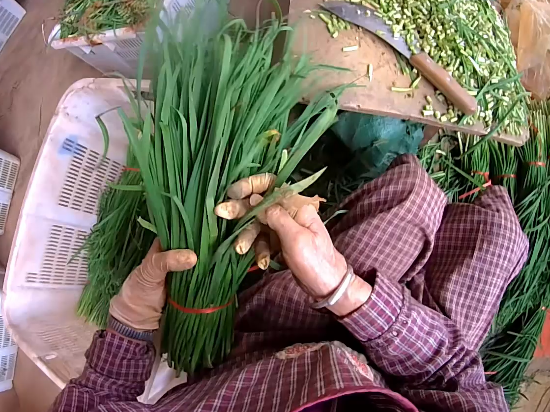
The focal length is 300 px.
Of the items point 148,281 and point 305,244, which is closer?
point 305,244

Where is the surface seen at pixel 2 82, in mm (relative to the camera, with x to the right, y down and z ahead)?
(-1755, -808, 1252)

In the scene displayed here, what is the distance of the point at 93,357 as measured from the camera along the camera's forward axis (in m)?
0.297

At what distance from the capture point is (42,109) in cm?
105.0

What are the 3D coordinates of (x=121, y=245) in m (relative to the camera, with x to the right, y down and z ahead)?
(-0.363, 0.100, 0.654)

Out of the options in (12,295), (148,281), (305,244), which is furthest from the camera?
(12,295)

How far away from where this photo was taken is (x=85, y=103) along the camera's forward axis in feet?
2.041

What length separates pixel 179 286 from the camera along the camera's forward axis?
0.311 meters

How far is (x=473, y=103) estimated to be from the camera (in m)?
0.350

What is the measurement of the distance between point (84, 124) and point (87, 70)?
0.622 m

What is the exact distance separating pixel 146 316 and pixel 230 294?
0.346 feet

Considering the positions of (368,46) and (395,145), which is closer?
(368,46)

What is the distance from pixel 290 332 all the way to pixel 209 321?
11.1cm

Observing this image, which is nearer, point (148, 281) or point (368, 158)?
point (148, 281)

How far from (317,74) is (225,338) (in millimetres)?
386

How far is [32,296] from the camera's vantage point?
1.863 feet

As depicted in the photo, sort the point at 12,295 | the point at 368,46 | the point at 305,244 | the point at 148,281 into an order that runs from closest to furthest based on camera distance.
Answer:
the point at 305,244 < the point at 148,281 < the point at 368,46 < the point at 12,295

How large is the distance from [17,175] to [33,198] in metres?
0.734

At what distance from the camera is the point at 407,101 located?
1.288ft

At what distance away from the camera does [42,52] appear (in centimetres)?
115.1

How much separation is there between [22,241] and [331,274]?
2.267ft

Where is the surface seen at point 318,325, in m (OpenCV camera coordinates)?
(0.061, 0.152, 0.367)

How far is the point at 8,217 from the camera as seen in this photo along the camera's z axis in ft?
3.189
